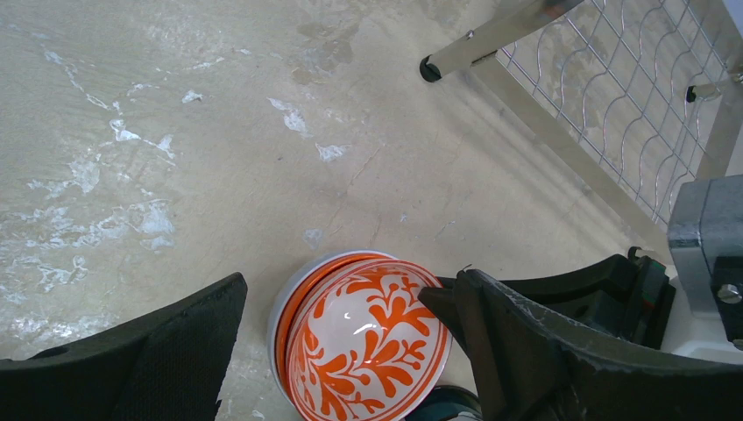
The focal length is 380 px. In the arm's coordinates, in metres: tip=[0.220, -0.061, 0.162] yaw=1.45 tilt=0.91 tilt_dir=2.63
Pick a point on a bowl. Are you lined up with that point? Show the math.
Bowl: pixel (370, 344)
Where the gripper would land if lowered vertically: (275, 244)
Error right in the image ≈ 0.058 m
Error up in the image ≈ -0.071 m
Image right, in the arm's axes = (cos(yaw), sin(yaw)) = (cos(1.45), sin(1.45)) = (0.121, 0.993)
Image up, in the arm's axes = (-sin(yaw), cos(yaw)) = (-0.993, 0.121)
Move = error right × image right + error up × image up = 0.058 × (0.121, 0.993) + (-0.071) × (-0.993, 0.121) = (0.078, 0.049) m
Target = tip + move = (0.220, -0.061) + (0.078, 0.049) = (0.298, -0.012) m
Length of the move = √(0.078² + 0.049²) = 0.092 m
Lined up (within 0.02 m)? 0.092 ≥ 0.02, so no
